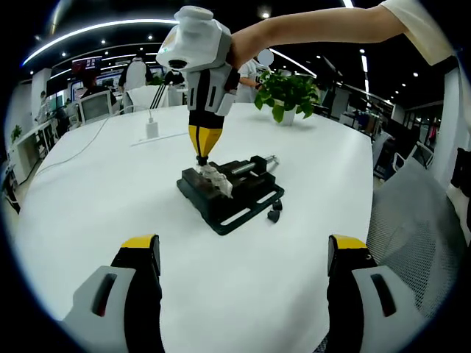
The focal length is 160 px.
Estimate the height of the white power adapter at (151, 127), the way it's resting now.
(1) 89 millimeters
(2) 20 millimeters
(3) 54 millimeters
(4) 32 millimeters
3
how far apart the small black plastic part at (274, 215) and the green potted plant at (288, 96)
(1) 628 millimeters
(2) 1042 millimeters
1
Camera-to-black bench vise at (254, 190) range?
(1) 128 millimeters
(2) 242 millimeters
2
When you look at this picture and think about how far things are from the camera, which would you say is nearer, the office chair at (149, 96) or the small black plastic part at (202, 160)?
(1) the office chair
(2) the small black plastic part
2
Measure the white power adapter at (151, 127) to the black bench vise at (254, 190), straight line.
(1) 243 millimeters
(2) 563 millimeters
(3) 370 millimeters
3
